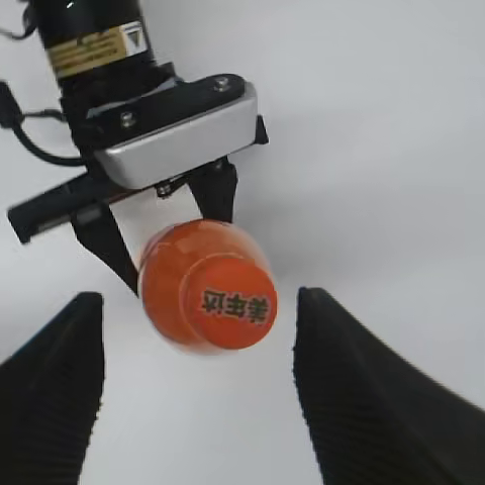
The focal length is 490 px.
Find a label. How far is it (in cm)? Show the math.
Position in the image: (92, 51)
Endpoints: (52, 64), (144, 35)
Span in pixels = √((144 − 52)² + (64 − 35)²) = 96 px
Real span ≈ 5.1 cm
Distance = focal length × real span ÷ span in pixels = 490 × 5.1 ÷ 96 = 26.0 cm
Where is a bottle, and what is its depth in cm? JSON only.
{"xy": [207, 292], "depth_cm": 15.8}
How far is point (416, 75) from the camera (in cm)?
42.6
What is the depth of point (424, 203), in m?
0.418
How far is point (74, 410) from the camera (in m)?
0.093
